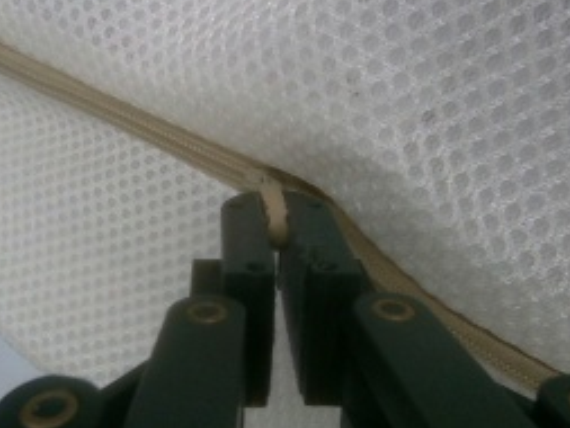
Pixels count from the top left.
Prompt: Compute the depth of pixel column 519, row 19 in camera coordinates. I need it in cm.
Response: 10.6 cm.

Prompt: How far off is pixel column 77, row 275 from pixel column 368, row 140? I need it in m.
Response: 0.083 m.

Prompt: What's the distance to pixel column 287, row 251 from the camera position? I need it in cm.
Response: 8.9 cm.

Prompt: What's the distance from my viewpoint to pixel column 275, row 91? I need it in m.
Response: 0.113 m.

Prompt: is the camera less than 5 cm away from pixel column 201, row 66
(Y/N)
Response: N.

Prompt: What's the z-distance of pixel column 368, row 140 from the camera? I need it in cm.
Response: 11.1 cm.

